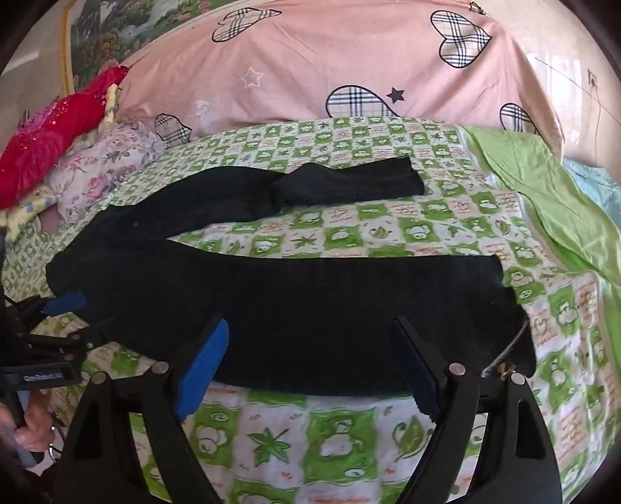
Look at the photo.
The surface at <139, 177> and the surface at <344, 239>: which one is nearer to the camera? surface at <344, 239>
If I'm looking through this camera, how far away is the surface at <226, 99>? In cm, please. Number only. 50.1
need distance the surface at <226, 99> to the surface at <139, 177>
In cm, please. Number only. 30.0
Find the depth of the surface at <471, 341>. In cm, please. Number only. 13.4
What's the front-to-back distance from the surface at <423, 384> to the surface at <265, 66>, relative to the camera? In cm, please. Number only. 37.9
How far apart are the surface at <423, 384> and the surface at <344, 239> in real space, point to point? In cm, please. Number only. 18.9
